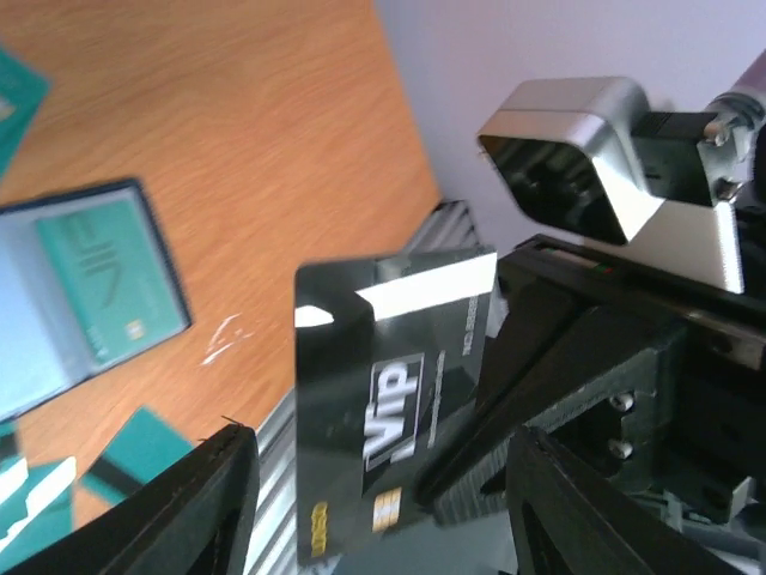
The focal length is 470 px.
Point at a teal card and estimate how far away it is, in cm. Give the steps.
Location: (102, 252)
Edges: (82, 209), (145, 347)
Size in the image = √((145 - 82)² + (347 - 209)²) = 152 px
True size ≈ 8.8 cm
Distance = focal length · true size / size in the image = 470 · 8.8 / 152 = 27.2 cm
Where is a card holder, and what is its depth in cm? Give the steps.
Location: (91, 294)
Edges: (39, 199), (97, 374)
Size in the image = √((97 - 39)² + (374 - 199)²) = 184 px
True size ≈ 10.2 cm
Distance = focal length · true size / size in the image = 470 · 10.2 / 184 = 26.1 cm
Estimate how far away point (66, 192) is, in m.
0.265
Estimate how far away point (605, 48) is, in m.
0.485
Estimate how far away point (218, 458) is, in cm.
7.8
